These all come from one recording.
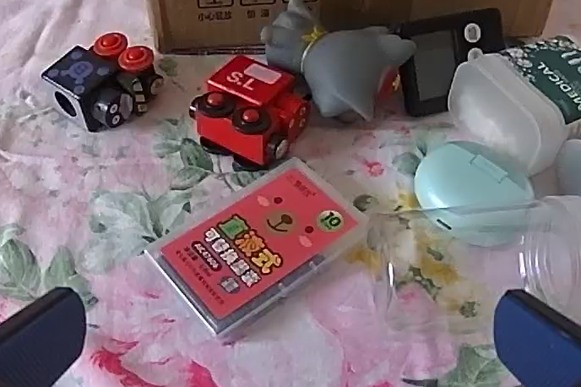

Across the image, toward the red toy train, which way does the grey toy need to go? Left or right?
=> Left
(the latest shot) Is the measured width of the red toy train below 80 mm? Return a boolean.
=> True
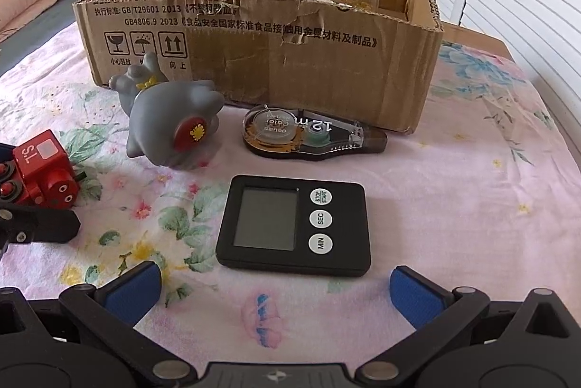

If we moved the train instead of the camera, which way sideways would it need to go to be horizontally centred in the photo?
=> Right
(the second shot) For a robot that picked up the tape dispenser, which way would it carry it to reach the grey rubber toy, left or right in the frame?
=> Left
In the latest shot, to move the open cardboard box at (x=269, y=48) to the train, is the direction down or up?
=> Down
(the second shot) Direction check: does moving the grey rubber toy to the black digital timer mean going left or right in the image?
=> Right
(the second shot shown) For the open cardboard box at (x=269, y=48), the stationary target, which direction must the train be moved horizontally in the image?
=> Right
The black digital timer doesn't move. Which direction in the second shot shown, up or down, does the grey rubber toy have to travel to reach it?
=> Down
